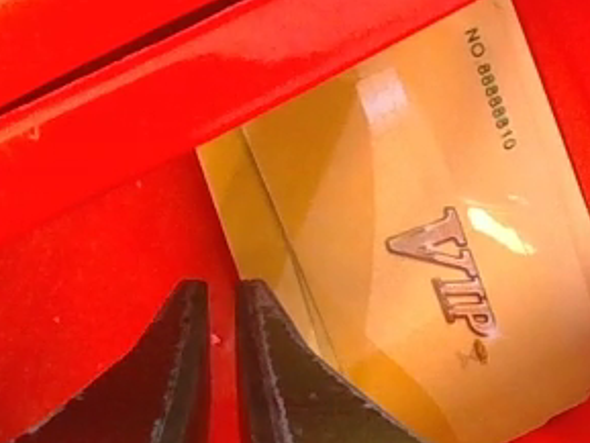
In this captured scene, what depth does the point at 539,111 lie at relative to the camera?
17.6cm

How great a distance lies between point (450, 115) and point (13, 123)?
0.349 ft

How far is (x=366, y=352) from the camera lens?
0.172m

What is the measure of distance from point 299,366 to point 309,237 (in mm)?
64

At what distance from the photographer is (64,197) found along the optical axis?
0.264 ft

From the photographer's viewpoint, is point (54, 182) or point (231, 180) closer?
point (54, 182)

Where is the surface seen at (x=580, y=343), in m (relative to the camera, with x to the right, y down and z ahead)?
(0.059, 0.025, 0.187)

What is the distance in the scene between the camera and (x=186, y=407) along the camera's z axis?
91 millimetres

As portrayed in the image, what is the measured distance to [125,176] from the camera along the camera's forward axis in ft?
0.270

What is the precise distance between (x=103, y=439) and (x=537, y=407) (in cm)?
12.7

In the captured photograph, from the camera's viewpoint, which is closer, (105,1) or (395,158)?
(105,1)

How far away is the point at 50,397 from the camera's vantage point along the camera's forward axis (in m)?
0.161

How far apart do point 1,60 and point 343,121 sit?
0.091 m

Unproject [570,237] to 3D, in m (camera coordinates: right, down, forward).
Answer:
(0.055, 0.003, 0.183)

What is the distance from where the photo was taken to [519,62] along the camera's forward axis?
172 millimetres

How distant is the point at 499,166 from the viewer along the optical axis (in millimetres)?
175

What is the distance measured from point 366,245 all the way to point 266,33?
0.088 m

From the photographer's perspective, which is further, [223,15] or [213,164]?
[213,164]

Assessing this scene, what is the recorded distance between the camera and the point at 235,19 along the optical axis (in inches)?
3.31

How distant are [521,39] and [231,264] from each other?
70mm

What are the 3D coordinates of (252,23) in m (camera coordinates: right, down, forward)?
(-0.004, -0.019, 0.084)
